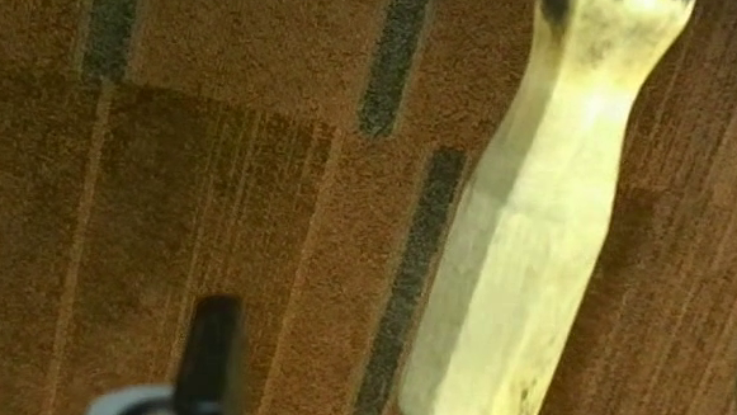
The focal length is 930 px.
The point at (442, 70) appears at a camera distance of 101.6 cm.
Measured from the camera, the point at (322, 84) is 99.3 cm away.
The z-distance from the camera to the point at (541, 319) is 21.6 cm.
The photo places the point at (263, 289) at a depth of 105.1 cm.
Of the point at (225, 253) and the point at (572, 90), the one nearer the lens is the point at (572, 90).
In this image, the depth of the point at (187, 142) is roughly 98.2 cm.
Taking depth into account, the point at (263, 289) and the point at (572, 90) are 86.9 cm apart.
